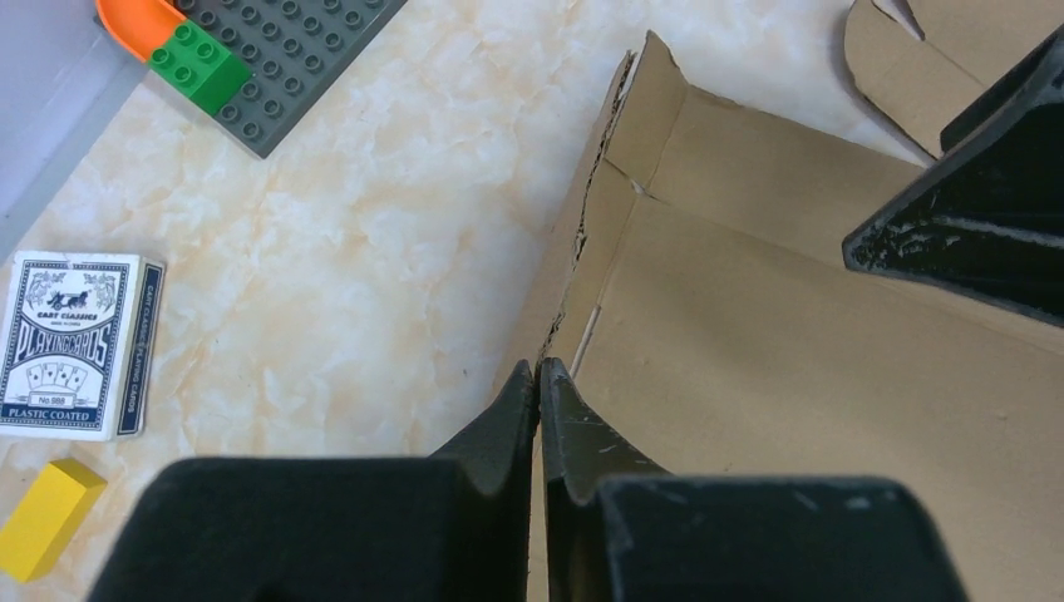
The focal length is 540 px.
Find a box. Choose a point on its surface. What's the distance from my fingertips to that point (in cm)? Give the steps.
Where the fingertips would meet: at (540, 371), depth ≈ 14.9 cm
Box: at (83, 297), depth ≈ 26.1 cm
Forward = object depth − fingertip depth = 26.1 − 14.9 = 11.2 cm
Right of the fingertips ≈ -22.3 cm
Down from the fingertips ≈ -2.1 cm
Distance = √(forward² + right² + down²) = √(11.2² + (-22.3)² + (-2.1)²) = 25.0 cm
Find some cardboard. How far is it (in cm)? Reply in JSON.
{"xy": [766, 363], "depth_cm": 25.8}
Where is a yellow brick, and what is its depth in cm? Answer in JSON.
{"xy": [64, 492], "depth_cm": 25.5}
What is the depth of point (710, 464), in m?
0.253
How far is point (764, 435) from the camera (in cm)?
25.4
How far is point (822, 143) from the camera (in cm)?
26.7
